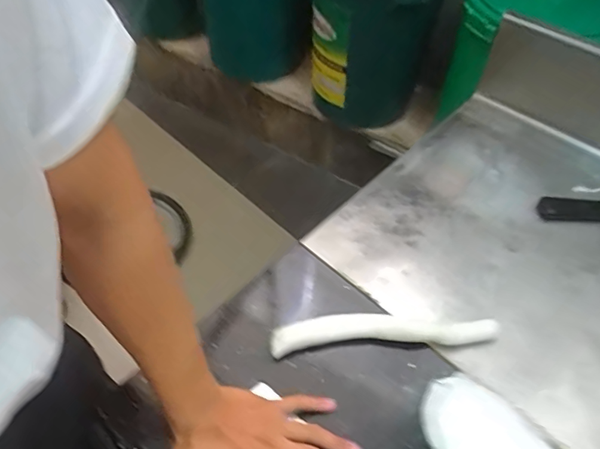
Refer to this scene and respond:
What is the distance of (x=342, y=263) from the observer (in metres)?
0.62

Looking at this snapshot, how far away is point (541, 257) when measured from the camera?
0.67 m

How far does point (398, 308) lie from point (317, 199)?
1.46 metres

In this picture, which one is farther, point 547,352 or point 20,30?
point 547,352

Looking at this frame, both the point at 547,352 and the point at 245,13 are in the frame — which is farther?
the point at 245,13

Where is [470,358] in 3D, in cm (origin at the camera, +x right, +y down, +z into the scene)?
(20.0, 15.7, 55.4)

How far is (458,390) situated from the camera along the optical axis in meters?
0.51

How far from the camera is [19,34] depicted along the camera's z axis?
0.20 m

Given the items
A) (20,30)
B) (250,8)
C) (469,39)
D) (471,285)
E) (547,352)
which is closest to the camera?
(20,30)

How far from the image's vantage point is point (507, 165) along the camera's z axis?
0.76m

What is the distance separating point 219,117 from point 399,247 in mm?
1543

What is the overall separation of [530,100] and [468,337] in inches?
25.91

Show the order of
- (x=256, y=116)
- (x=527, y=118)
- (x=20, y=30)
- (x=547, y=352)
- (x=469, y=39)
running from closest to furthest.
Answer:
(x=20, y=30), (x=547, y=352), (x=527, y=118), (x=469, y=39), (x=256, y=116)

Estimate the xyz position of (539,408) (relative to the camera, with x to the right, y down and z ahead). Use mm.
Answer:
(261, 200, 514)

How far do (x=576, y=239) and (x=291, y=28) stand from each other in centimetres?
118.4

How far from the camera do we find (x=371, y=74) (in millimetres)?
1499

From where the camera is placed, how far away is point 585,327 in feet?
1.92

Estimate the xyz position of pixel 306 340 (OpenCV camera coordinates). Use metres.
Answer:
(0.007, 0.131, 0.532)

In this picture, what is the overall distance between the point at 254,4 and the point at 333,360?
1.40m

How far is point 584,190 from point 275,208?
150.8 centimetres

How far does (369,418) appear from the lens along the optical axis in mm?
495

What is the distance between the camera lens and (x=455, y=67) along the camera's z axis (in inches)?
53.55
